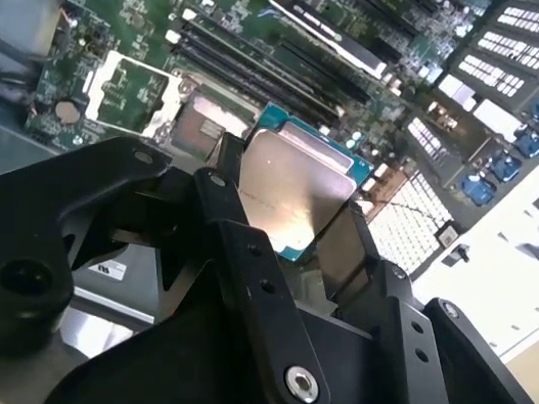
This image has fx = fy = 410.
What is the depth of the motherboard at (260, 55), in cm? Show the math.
Actual size ~ 32.4 cm
Opposite edges: (53, 52), (446, 59)
Size in the image = sqrt((446 - 53)**2 + (59 - 52)**2) = 393 px
Depth = focal length * actual size / size in the image = 410 * 32.4 / 393 = 33.8 cm
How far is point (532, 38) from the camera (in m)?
0.26
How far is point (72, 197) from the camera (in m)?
0.08
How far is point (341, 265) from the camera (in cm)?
13.4
